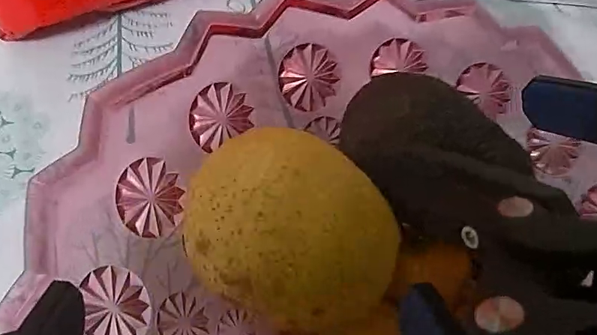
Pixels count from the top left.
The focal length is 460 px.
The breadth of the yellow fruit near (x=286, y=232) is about 7 centimetres.
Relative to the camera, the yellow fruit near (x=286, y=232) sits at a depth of 12 centimetres.
